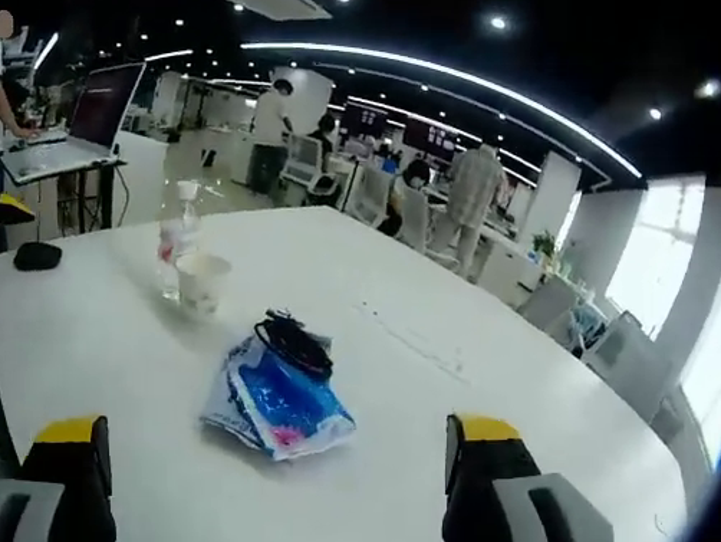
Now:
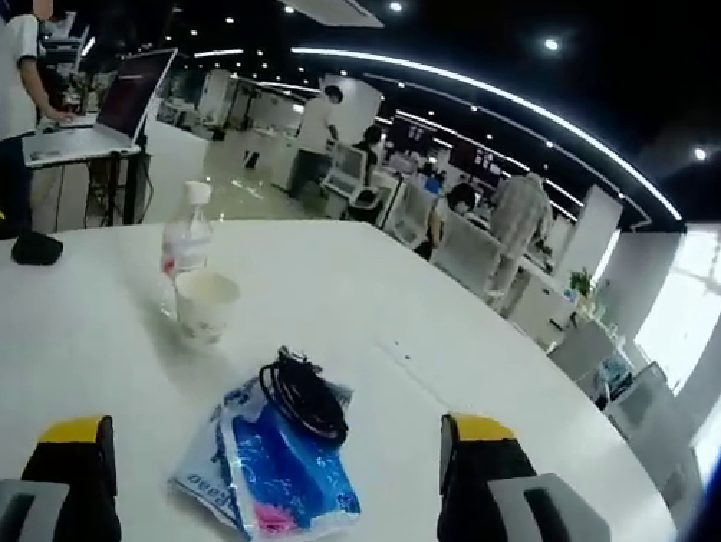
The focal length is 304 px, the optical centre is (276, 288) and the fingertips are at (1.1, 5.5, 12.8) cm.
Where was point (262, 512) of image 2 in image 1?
[277, 432]
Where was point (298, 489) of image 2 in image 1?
[302, 409]
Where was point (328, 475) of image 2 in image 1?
[324, 394]
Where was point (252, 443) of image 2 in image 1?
[258, 383]
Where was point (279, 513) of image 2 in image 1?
[290, 431]
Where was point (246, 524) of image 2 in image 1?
[266, 442]
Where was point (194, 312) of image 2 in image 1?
[196, 286]
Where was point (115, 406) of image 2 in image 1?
[139, 372]
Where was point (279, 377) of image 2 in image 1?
[271, 330]
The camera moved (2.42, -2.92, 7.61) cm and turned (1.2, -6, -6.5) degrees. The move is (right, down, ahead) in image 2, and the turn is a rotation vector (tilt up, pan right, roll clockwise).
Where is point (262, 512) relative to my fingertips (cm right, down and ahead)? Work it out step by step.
Match in image 1: (277, 432)
Lens distortion: too large to triangulate
Depth: about 19.1 cm
Right of the camera: about -1.1 cm
Down from the camera: about 17.5 cm
From the fingertips = (right, down, depth) - fingertips = (-1.1, 17.5, 19.1) - (1.1, 5.5, 12.8) = (-2.2, 12.0, 6.3) cm
Would the fingertips close on that exact spot? no
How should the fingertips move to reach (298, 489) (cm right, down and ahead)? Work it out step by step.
Match in image 1: (302, 409)
Lens distortion: too large to triangulate
Depth: about 19.8 cm
Right of the camera: about 1.7 cm
Down from the camera: about 15.5 cm
From the fingertips = (right, down, depth) - fingertips = (1.7, 15.5, 19.8) - (1.1, 5.5, 12.8) = (0.6, 10.0, 7.0) cm
Would the fingertips close on that exact spot? no
